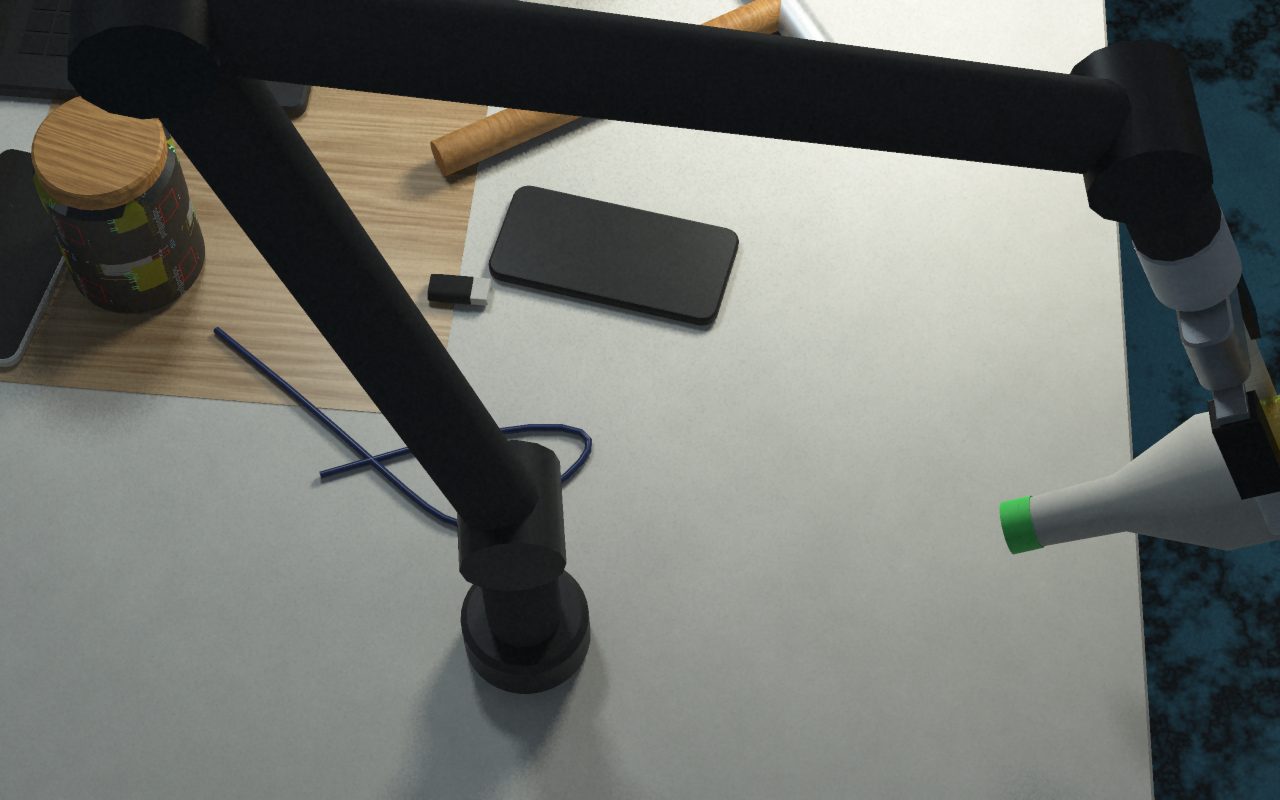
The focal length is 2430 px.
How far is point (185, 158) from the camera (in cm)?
161.5
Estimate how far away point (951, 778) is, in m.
1.385
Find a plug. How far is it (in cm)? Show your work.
Pixel: (459, 289)
Opposite edges: (428, 287), (489, 292)
Apparent size = √((489 - 428)² + (292 - 287)²) = 61 px
Physical size ≈ 4.0 cm
Depth = focal length × physical size / apparent size = 2430 × 4.0 / 61 = 159.3 cm
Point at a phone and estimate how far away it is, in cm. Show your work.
Pixel: (614, 255)
Opposite edges: (501, 229), (727, 280)
Apparent size = √((727 - 501)² + (280 - 229)²) = 232 px
Physical size ≈ 15.1 cm
Depth = focal length × physical size / apparent size = 2430 × 15.1 / 232 = 158.2 cm
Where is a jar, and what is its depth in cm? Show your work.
Pixel: (117, 206)
Opposite edges: (53, 228), (183, 176)
Apparent size = √((183 - 53)² + (228 - 176)²) = 140 px
Physical size ≈ 8.5 cm
Depth = focal length × physical size / apparent size = 2430 × 8.5 / 140 = 147.5 cm
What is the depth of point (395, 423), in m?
1.171
